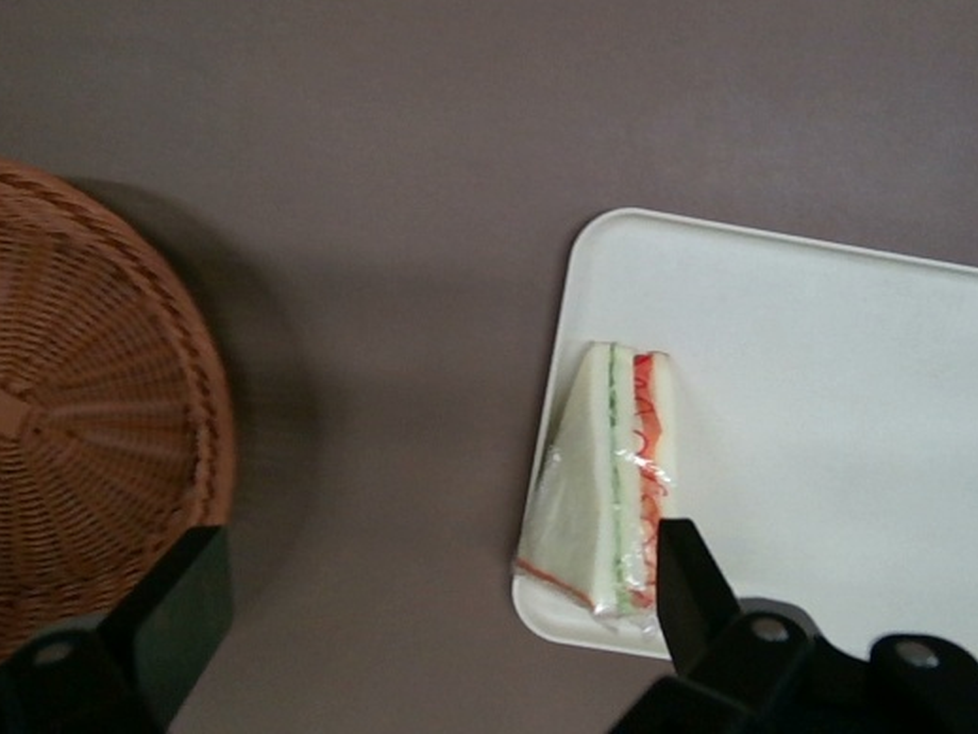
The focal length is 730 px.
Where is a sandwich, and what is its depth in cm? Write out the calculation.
Pixel: (603, 480)
Endpoints: (581, 603), (632, 350)
Size in the image = √((632 − 581)² + (603 − 350)²) = 258 px
Physical size ≈ 14.3 cm
Distance from the camera = focal length × physical size / size in the image = 730 × 14.3 / 258 = 40.5 cm
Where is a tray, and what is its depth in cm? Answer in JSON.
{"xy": [875, 451], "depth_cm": 43.5}
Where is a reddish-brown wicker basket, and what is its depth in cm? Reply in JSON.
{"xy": [44, 433], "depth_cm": 42.1}
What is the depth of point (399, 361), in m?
0.431
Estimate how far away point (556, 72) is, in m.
0.410
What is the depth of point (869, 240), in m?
0.421
